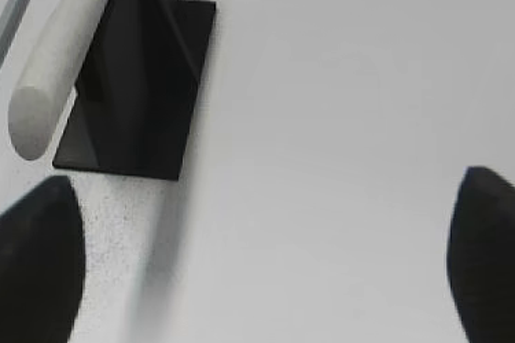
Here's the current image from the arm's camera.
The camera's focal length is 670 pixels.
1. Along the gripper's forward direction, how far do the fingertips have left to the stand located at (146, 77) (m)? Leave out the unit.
0.283
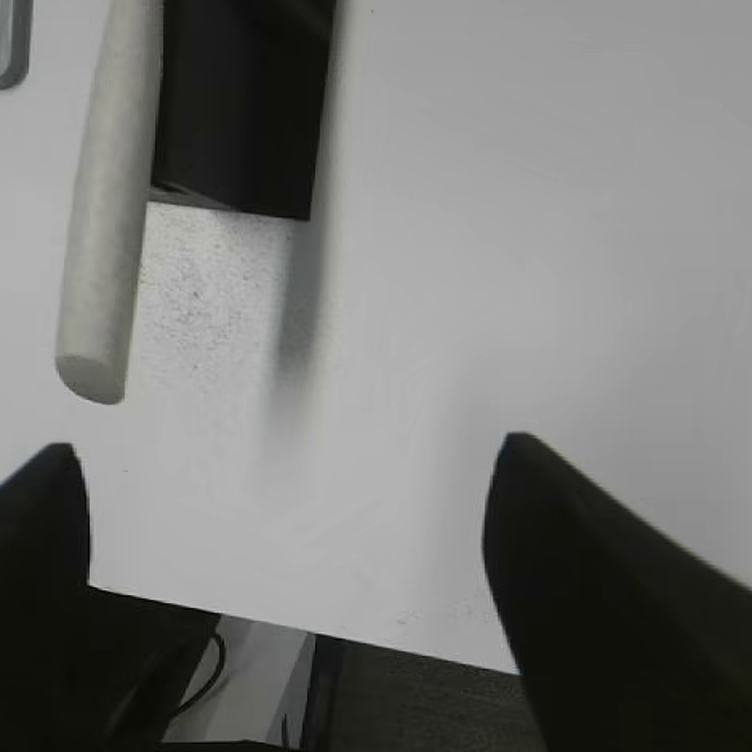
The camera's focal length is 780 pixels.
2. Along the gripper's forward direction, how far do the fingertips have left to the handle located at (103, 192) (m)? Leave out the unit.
0.109
